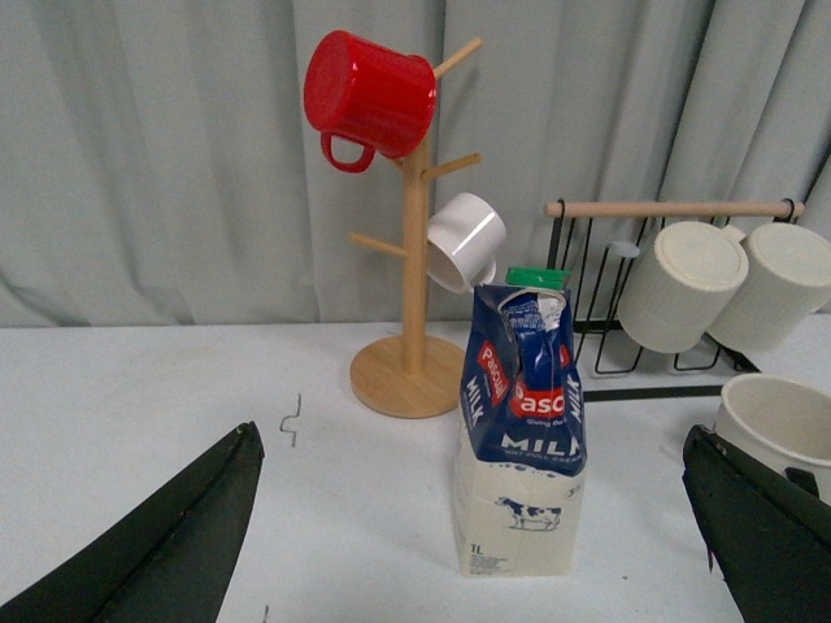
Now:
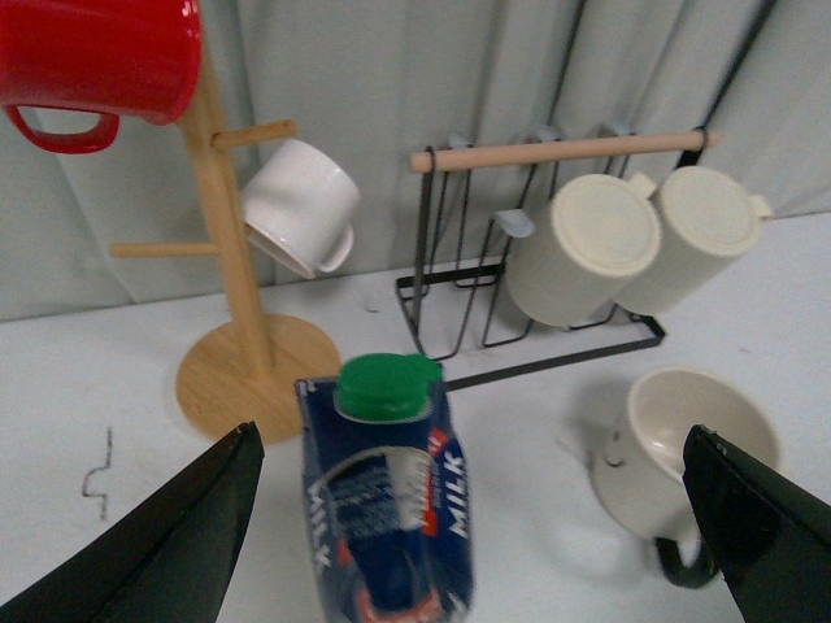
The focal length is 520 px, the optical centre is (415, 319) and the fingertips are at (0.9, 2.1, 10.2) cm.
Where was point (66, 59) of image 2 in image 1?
[367, 109]
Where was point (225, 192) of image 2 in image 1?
[421, 212]
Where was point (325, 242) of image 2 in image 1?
[478, 265]
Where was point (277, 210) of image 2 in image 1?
[450, 234]
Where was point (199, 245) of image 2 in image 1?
[396, 248]
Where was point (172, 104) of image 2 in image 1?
[407, 145]
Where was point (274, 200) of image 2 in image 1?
[449, 227]
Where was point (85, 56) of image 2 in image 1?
[375, 109]
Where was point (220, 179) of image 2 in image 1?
[420, 202]
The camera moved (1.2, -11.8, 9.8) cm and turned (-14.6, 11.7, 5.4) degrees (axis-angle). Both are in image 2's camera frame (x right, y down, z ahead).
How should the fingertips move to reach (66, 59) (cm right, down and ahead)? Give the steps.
In image 1: (367, 109)
Lens distortion: small
With the camera's turn undone = (367, 109) rotated by (14.6, -11.7, -5.4) degrees = (208, -71)
Shift in x = 208 − 66 = 142 px
Pixels from centre = 208 − 415 = -207 px
Depth = (focal length × move right − pixels from centre × move ahead) / shift = (520 × 1.2 − (-207) × 9.8) / 142 = (624 − (-2028.6)) / 142 = 2652.6 / 142 = 18.7 cm
Right of the camera ≈ -12.7 cm
Down from the camera ≈ -9.5 cm
Offset = (right, down, depth) − fingertips = (-12.7, -9.5, 18.7) − (0.9, 2.1, 10.2) = (-13.6, -11.6, 8.5) cm
If I closed now, would that point be between the fingertips? no
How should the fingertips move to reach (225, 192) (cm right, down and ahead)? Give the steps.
In image 1: (421, 212)
Lens distortion: small
With the camera's turn undone = (421, 212) rotated by (14.6, -11.7, -5.4) degrees = (290, 64)
Shift in y = 64 − 192 = -128 px
Pixels from centre = 64 − 319 = -255 px
Depth = (focal length × move down − pixels from centre × move ahead) / shift = (520 × (-11.8) − (-255) × 9.8) / (-128) = (-6136 − (-2499)) / (-128) = -3637 / (-128) = 28.4 cm
Right of the camera = (x − centre x) × depth / focal length = (225 − 415) × 28.4 / 520 = -10.4 cm
Down from the camera = (y − centre y) × depth / focal length = (192 − 319) × 28.4 / 520 = -6.9 cm
Offset = (right, down, depth) − fingertips = (-10.4, -6.9, 28.4) − (0.9, 2.1, 10.2) = (-11.3, -9.0, 18.2) cm
If I closed now, would that point be between the fingertips? no
